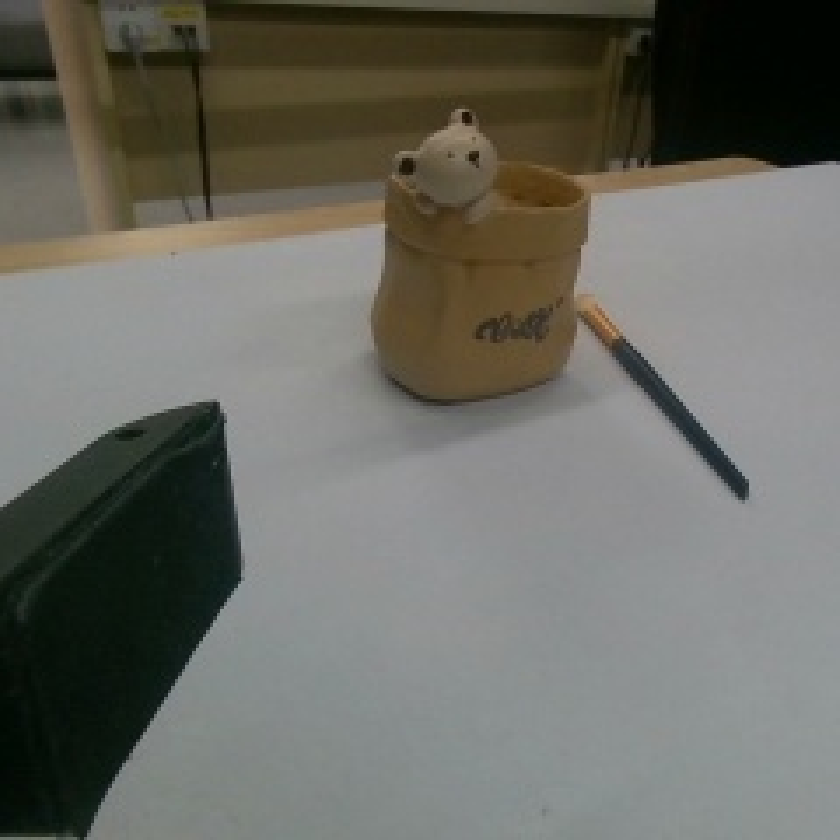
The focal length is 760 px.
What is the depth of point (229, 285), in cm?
36.5
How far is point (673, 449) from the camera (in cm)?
28.2
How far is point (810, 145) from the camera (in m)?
1.342
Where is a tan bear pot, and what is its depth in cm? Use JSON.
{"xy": [474, 306], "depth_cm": 27.4}
